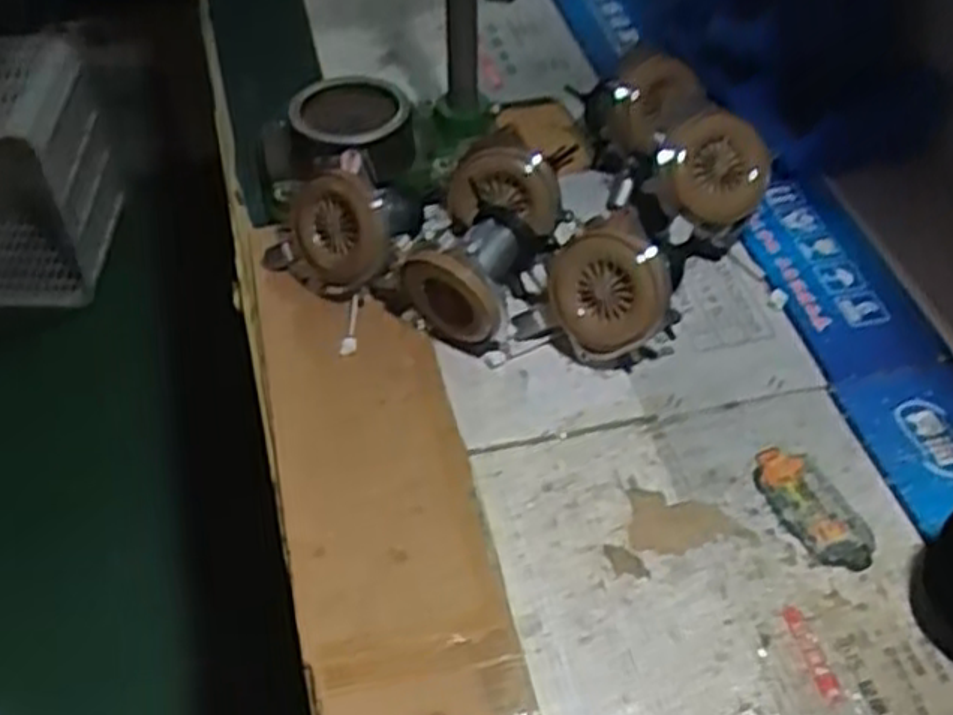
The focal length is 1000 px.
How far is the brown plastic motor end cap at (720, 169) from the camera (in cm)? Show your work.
Endpoints: (713, 108), (713, 230)
Actual size ≈ 11.3 cm
Size in pixels = 230 − 108 = 122 px
Depth = focal length × actual size ÷ size in pixels = 1000 × 11.3 ÷ 122 = 92.6 cm
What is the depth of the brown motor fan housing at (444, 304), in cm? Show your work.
Endpoints: (401, 293), (500, 293)
Actual size ≈ 8.5 cm
Size in pixels = 500 − 401 = 99 px
Depth = focal length × actual size ÷ size in pixels = 1000 × 8.5 ÷ 99 = 85.9 cm
